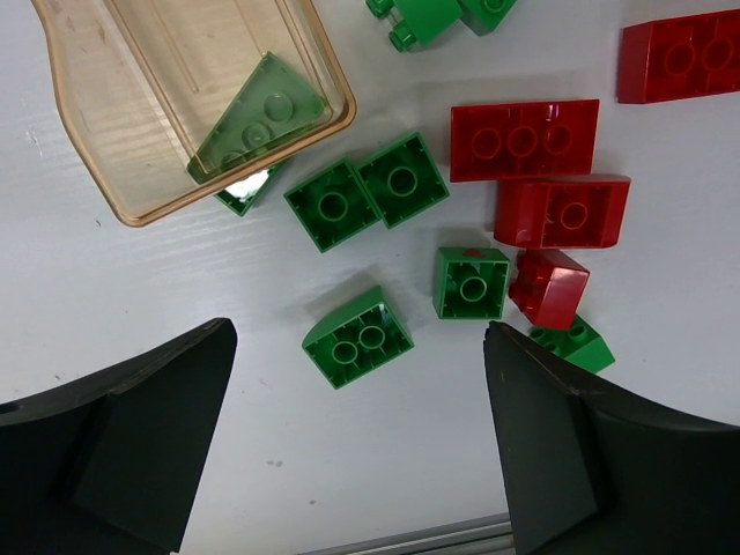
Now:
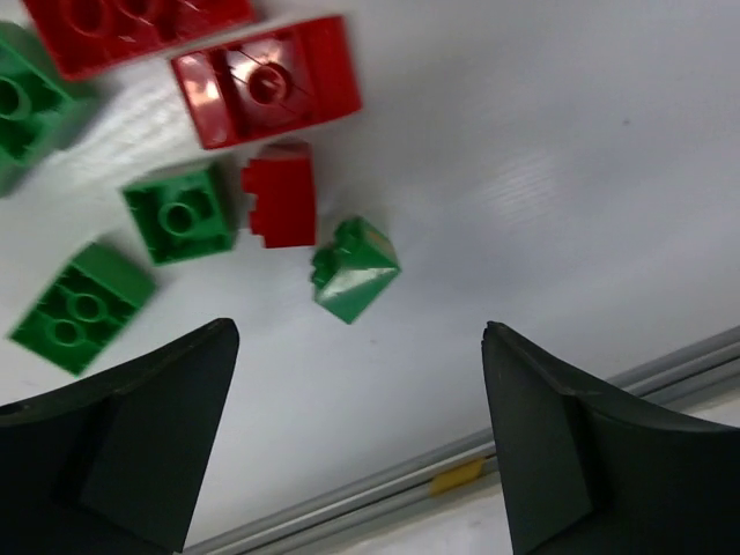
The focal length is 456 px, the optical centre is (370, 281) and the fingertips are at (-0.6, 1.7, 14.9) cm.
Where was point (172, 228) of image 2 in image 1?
[465, 294]
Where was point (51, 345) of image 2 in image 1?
[329, 359]
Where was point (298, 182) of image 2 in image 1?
[577, 286]
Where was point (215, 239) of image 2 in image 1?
[491, 308]
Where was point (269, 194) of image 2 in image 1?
[554, 290]
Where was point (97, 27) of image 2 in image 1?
[487, 154]
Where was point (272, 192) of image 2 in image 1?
[556, 288]
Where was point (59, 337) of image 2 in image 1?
[336, 354]
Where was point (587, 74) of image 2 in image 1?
out of view
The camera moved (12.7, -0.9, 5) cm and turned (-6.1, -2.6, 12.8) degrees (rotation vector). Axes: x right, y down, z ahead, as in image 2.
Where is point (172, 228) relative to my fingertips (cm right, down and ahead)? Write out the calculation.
Same point in image 1: (465, 294)
Lens distortion: small
With the camera's turn undone = (465, 294) rotated by (6.1, 2.6, -12.8) degrees = (482, 222)
Shift in x = 482 - 172 = 310 px
Pixels from centre = 482 - 370 = 112 px
Depth = (focal length * move right - pixels from centre * move ahead) / shift = (456 * 12.7 - 112 * 5) / 310 = (5791.2 - 560) / 310 = 5231.2 / 310 = 16.9 cm
Right of the camera = (x - centre x) * depth / focal length = (172 - 370) * 16.9 / 456 = -7.3 cm
Down from the camera = (y - centre y) * depth / focal length = (228 - 281) * 16.9 / 456 = -2.0 cm
From the fingertips = (right, down, depth) - fingertips = (-7.3, -2.0, 16.9) - (-0.6, 1.7, 14.9) = (-6.7, -3.7, 2.0) cm
Between the fingers? no
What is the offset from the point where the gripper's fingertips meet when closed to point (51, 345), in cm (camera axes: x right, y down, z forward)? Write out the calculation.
Same point in image 1: (329, 359)
Lens distortion: small
With the camera's turn undone = (329, 359) rotated by (6.1, 2.6, -12.8) degrees = (363, 315)
Shift in x = 363 - 51 = 312 px
Pixels from centre = 363 - 370 = -7 px
Depth = (focal length * move right - pixels from centre * move ahead) / shift = (456 * 12.7 - (-7) * 5) / 312 = (5791.2 - (-35)) / 312 = 5826.2 / 312 = 18.7 cm
Right of the camera ≈ -13.3 cm
Down from the camera ≈ 2.6 cm
From the fingertips = (right, down, depth) - fingertips = (-13.3, 2.6, 18.7) - (-0.6, 1.7, 14.9) = (-12.7, 0.9, 3.8) cm
Between the fingers? no
